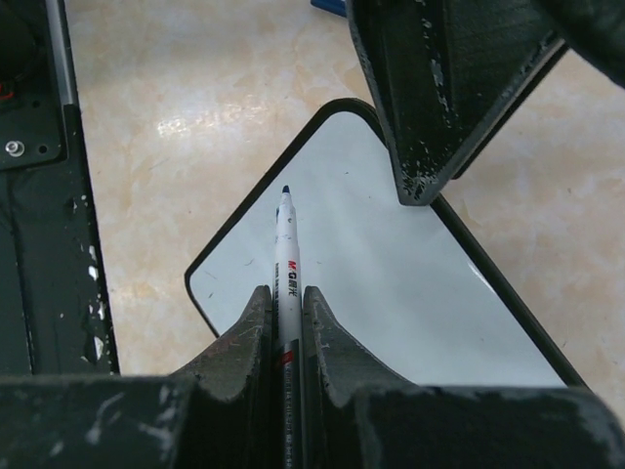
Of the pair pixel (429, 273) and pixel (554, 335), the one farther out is pixel (554, 335).
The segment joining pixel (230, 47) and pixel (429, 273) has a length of 0.279 metres.
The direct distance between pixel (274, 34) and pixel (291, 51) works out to 0.021 metres.
